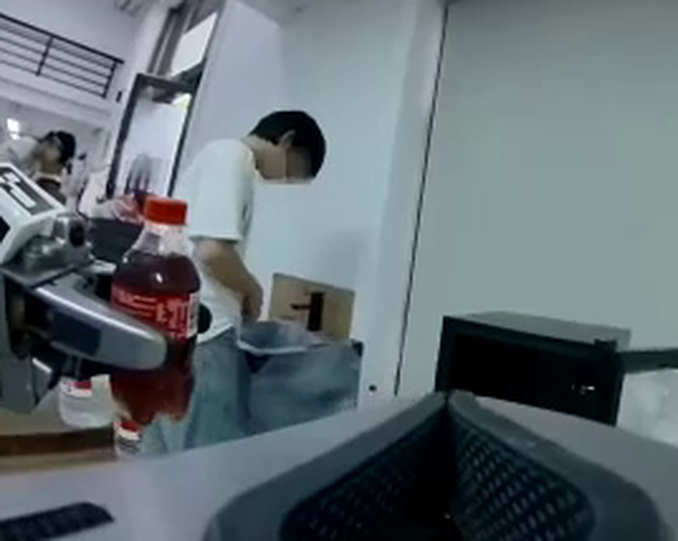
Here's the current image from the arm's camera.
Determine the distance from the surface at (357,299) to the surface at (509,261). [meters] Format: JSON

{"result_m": 0.635}

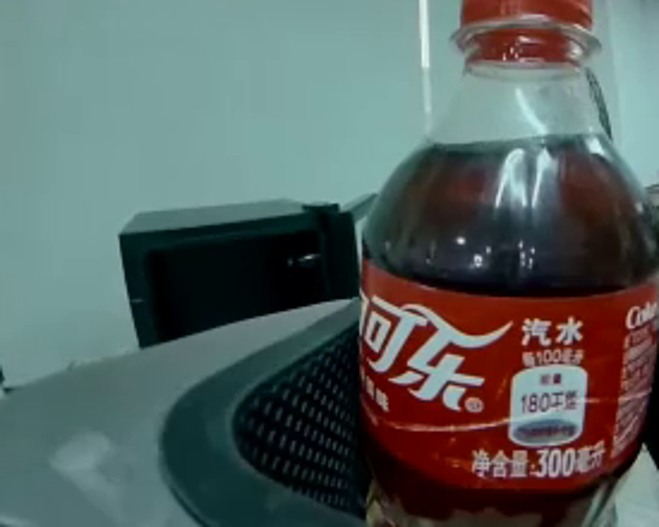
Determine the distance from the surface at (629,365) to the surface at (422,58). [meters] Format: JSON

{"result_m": 1.660}

